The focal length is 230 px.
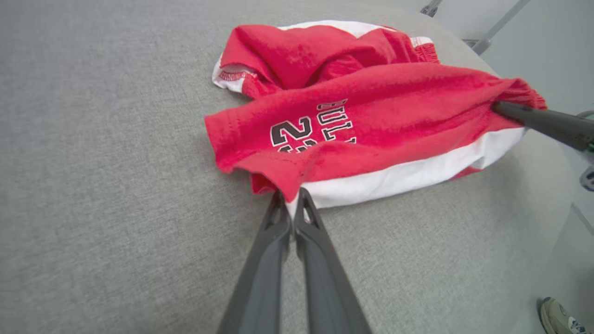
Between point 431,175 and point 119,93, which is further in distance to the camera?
point 431,175

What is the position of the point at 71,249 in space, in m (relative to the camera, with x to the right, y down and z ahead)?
(-0.109, 0.042, 0.106)

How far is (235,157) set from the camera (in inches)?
5.82

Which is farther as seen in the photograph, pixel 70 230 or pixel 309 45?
pixel 309 45

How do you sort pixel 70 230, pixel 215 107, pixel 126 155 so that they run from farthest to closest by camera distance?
pixel 215 107
pixel 126 155
pixel 70 230

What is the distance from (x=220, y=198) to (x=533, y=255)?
32.4 cm

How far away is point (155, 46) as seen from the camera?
186mm

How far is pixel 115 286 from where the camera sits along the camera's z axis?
105mm

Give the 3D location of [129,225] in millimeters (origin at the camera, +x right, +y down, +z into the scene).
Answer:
(-88, 33, 118)

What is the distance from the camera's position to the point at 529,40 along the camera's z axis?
0.798 metres

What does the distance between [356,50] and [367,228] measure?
14.2 cm

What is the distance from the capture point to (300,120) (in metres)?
0.165

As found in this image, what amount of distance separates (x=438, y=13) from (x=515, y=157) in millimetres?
1050

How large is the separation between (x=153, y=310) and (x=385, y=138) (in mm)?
180

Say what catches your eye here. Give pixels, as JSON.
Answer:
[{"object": "shoe", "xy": [558, 317]}]

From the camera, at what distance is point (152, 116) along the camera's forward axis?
0.152 m

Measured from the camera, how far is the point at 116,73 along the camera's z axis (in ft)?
0.528

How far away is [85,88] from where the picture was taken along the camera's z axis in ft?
0.485
